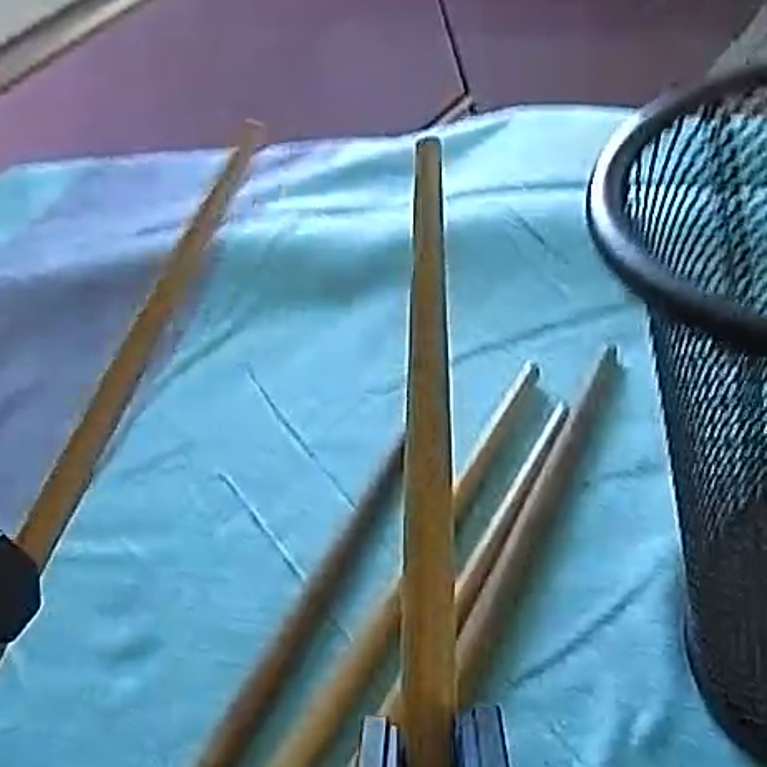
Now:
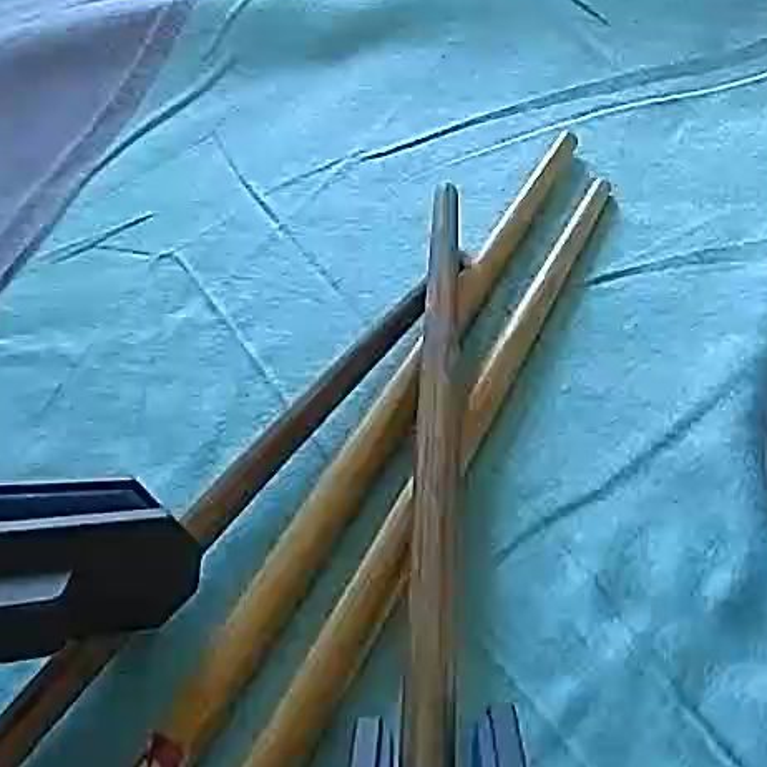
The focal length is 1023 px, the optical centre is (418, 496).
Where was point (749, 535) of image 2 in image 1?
[665, 686]
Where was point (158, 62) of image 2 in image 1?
[196, 297]
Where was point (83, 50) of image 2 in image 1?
[131, 284]
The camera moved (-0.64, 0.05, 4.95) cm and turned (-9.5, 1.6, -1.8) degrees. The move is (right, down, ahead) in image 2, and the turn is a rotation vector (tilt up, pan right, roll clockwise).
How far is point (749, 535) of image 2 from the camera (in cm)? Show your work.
Match in image 1: (665, 686)
Lens distortion: too large to triangulate
Depth ≈ 13.7 cm
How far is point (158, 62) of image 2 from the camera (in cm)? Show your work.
Match in image 1: (196, 297)
Lens distortion: too large to triangulate
Depth ≈ 26.1 cm
